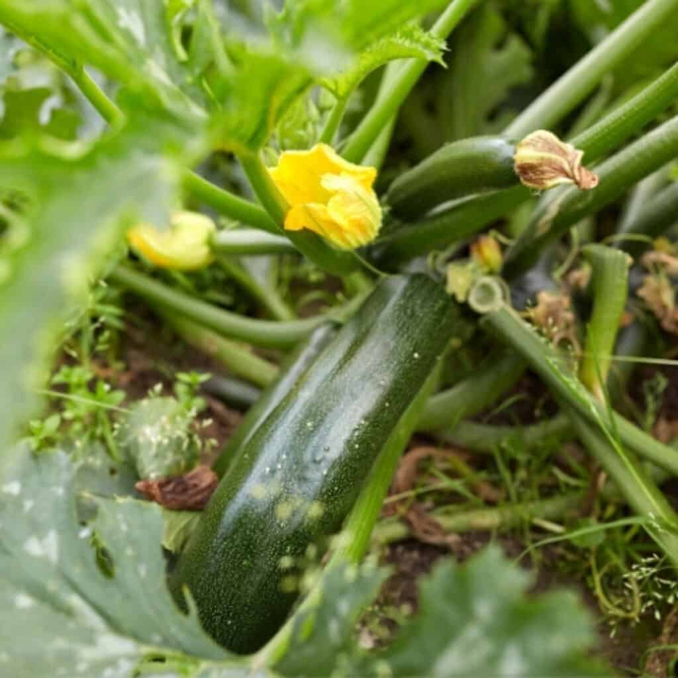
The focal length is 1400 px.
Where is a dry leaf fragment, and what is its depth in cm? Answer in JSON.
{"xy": [181, 489], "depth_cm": 87.1}
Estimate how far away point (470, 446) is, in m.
0.997
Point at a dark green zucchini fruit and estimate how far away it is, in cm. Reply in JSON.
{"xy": [310, 461], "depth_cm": 80.4}
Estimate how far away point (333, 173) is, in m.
0.789
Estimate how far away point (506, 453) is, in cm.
99.4
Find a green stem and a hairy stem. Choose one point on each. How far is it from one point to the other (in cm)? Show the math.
Green stem: pixel (357, 517), depth ~ 82.1 cm
Hairy stem: pixel (218, 314), depth ~ 101.3 cm
Difference in the image plane ~ 15.6 cm
Depth difference = 101.3 - 82.1 = 19.2 cm
Straight-line distance = sqrt(difference in the image plane**2 + depth difference**2) = sqrt(15.6**2 + 19.2**2) = 24.7 cm
